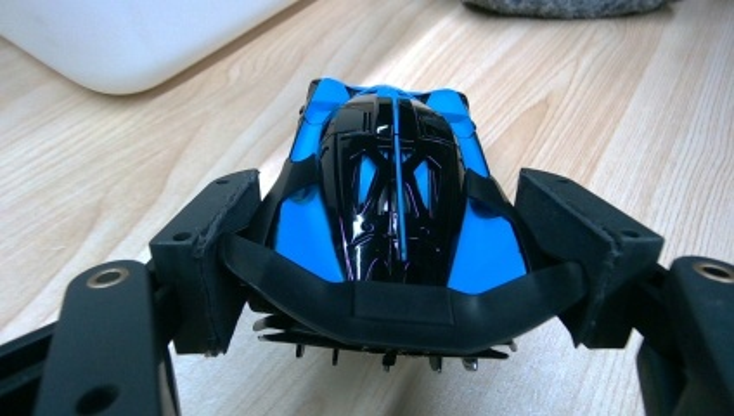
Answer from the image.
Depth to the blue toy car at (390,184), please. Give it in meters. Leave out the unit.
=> 0.096
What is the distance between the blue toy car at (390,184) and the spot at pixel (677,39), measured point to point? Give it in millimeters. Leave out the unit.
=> 283
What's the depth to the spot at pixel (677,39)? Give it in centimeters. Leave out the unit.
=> 25.5
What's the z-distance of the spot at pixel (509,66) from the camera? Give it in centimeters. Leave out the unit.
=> 23.2
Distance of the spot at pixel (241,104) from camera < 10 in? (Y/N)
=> Y
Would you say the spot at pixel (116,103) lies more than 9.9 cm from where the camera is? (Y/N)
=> Y
